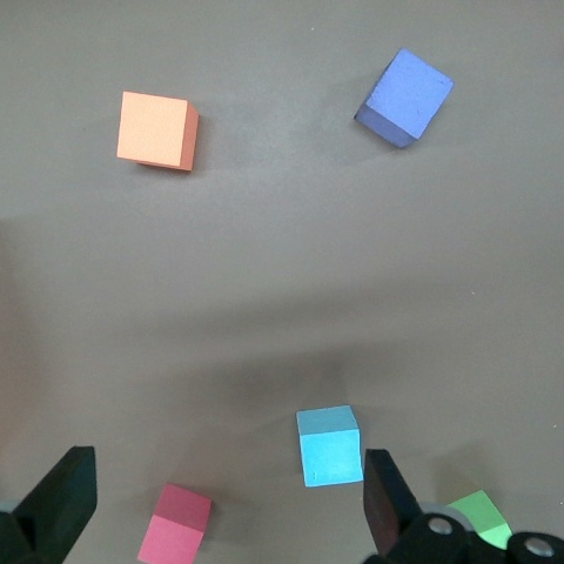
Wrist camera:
Please work out how wide the block located at (410,93) is. (in centimetres) Tell me briefly.
Just about 6 cm.

What's the camera's distance to the block located at (410,93)? (in centimetres) Answer in a sentence.
That's 41 cm.

